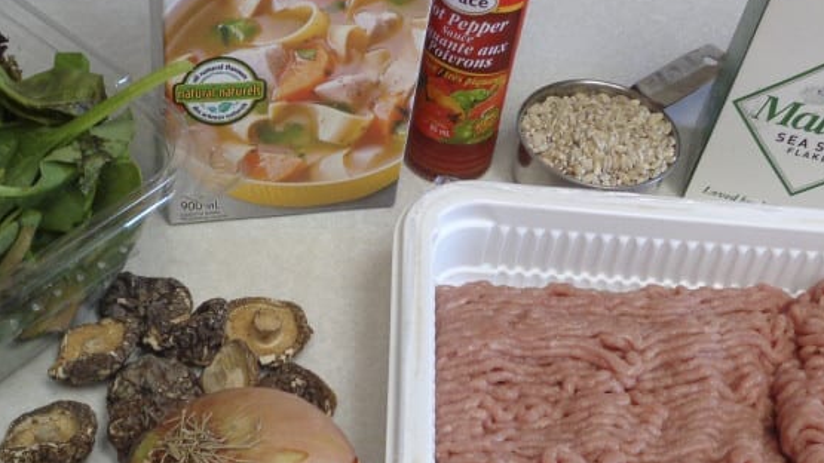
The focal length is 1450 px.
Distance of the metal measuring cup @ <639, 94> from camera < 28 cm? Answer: no
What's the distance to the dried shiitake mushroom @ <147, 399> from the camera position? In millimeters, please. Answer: Maybe 503 mm.
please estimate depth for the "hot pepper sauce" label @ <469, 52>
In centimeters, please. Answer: 52.4 cm from the camera.
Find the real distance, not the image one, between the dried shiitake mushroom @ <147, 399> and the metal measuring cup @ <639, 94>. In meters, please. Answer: Roughly 0.239 m.
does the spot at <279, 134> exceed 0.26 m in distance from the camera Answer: yes
